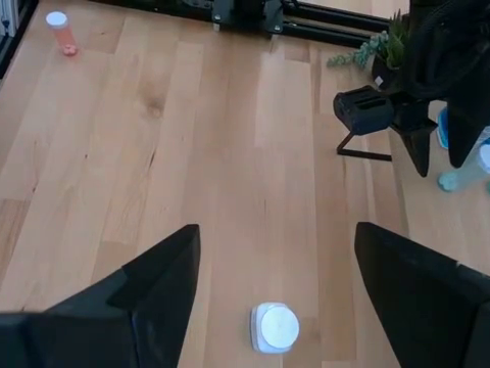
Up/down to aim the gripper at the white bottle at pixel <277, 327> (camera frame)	Down
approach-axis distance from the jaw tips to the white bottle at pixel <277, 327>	15.6 centimetres
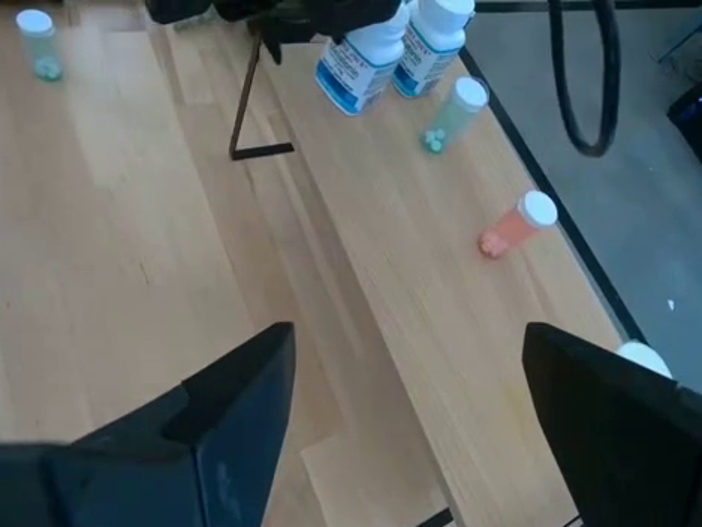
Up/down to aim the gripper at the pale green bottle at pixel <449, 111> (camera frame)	Up
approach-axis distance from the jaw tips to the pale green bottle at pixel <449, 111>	28.1 centimetres
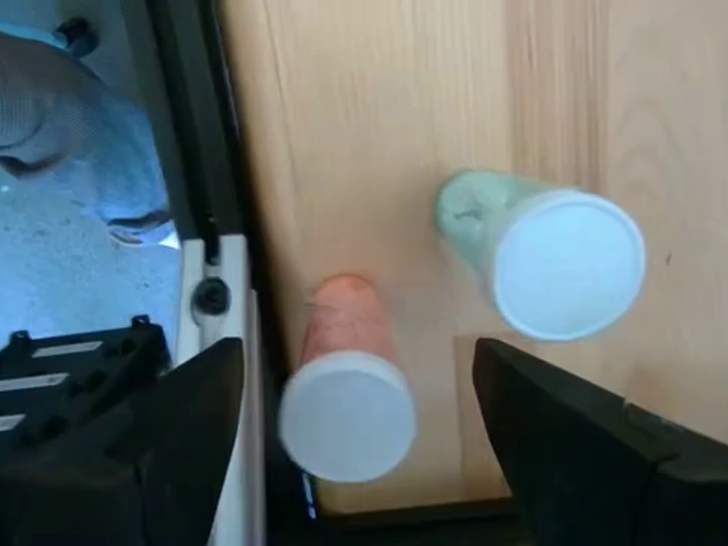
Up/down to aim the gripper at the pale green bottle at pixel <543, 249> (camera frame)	Up
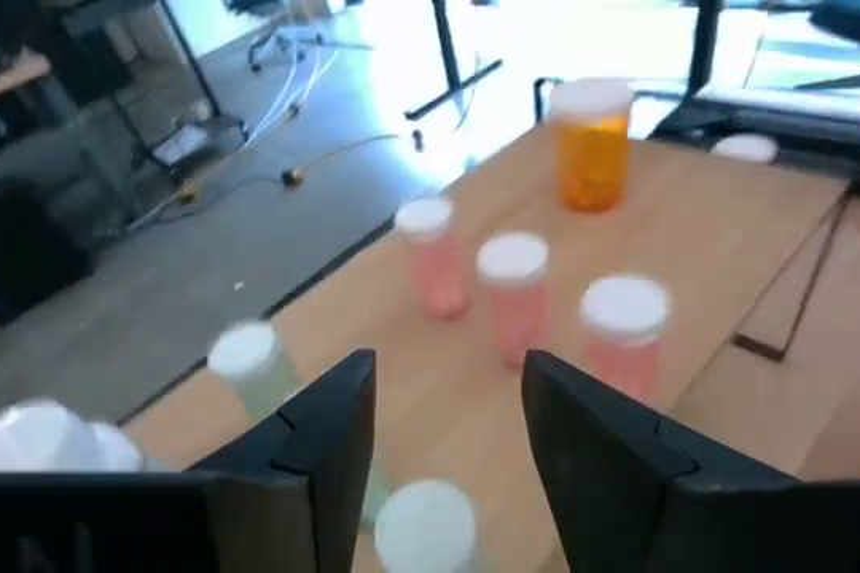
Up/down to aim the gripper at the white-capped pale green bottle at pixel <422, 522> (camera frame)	Down
